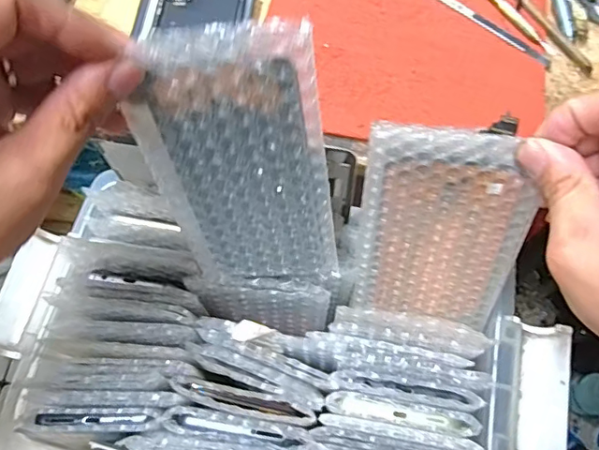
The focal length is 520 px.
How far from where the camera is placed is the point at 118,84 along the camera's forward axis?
8.33 inches

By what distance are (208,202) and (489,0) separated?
35.7cm

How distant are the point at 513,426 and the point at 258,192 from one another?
21.4 centimetres

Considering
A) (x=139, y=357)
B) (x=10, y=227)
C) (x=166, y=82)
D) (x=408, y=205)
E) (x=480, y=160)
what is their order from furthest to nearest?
1. (x=139, y=357)
2. (x=408, y=205)
3. (x=480, y=160)
4. (x=166, y=82)
5. (x=10, y=227)

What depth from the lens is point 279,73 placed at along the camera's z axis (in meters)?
0.22

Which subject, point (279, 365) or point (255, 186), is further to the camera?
point (279, 365)

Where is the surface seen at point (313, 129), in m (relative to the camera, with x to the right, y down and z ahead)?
(0.006, -0.044, 0.243)

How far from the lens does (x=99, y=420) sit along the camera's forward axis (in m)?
0.31

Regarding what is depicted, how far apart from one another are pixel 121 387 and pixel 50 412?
0.04 meters

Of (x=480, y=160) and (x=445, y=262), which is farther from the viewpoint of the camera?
(x=445, y=262)

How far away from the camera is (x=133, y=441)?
0.30 metres

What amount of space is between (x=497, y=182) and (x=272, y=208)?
0.12 metres

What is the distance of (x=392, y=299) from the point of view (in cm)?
34.4

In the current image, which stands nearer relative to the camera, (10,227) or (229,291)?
(10,227)

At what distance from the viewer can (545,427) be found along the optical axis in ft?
1.05

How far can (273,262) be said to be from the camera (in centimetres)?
32.4

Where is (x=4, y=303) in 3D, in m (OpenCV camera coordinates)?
(-0.203, 0.054, 0.360)

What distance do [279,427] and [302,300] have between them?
7.8 centimetres

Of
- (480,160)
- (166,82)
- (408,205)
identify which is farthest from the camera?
(408,205)

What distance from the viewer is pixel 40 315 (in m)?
0.35

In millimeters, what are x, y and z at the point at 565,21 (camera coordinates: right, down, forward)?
(236, -181, 465)

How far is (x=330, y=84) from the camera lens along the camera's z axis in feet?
1.47

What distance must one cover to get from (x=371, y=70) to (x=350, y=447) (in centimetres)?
30.7
